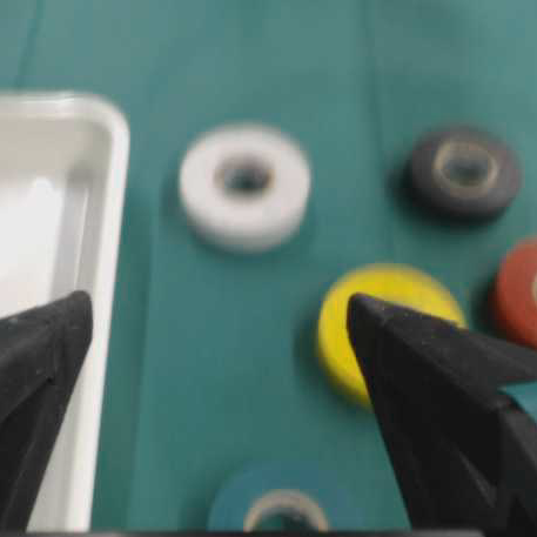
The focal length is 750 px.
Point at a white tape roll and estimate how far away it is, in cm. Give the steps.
Location: (243, 173)
Edge pixels: (180, 188), (309, 188)
Size in pixels = 309 - 180 = 129 px
Actual size ≈ 7.5 cm
Distance from the camera = focal length × actual size / size in pixels = 750 × 7.5 / 129 = 43.6 cm
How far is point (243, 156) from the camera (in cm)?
44.8
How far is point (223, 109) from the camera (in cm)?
49.3
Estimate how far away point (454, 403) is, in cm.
11.1
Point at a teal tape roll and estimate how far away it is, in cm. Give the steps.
Location: (301, 492)
Edge pixels: (216, 497), (349, 497)
Size in pixels = 349 - 216 = 133 px
Actual size ≈ 6.4 cm
Distance from the camera = focal length × actual size / size in pixels = 750 × 6.4 / 133 = 36.1 cm
